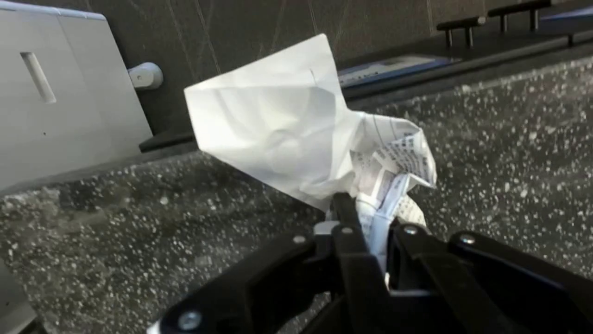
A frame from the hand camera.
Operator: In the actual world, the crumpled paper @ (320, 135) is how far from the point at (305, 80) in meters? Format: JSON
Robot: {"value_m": 0.025}
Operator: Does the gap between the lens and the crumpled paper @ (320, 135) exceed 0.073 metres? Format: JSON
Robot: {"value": true}
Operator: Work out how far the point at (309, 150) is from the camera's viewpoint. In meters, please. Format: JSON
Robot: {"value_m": 0.154}
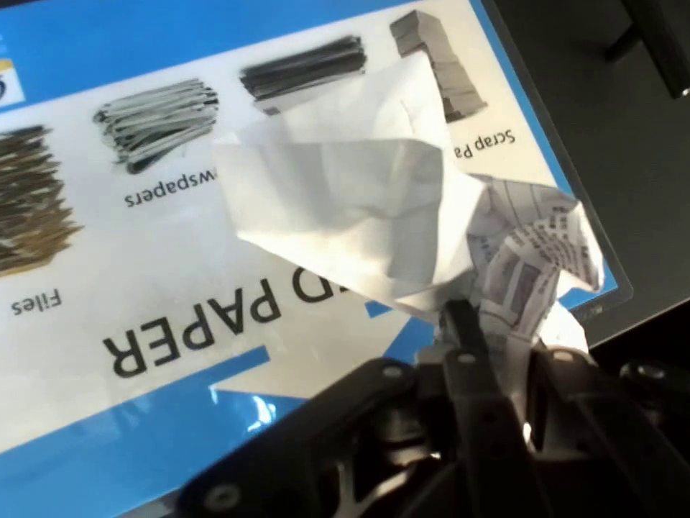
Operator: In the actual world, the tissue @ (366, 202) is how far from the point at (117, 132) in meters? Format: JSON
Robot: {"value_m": 0.139}
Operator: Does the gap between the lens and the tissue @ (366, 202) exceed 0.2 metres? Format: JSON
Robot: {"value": false}
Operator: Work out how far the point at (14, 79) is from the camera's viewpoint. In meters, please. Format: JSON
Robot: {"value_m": 0.239}
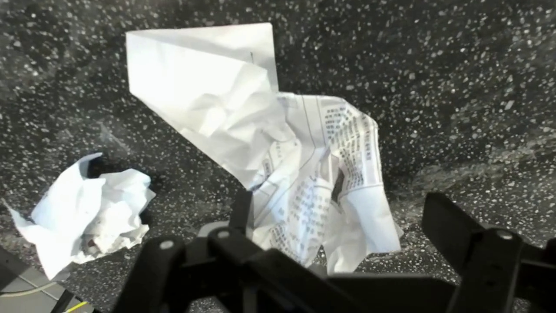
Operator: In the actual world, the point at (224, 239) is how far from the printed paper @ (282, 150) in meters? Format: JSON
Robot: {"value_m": 0.075}
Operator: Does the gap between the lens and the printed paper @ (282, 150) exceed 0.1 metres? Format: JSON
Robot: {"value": true}
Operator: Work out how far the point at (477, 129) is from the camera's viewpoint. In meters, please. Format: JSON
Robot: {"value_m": 0.177}
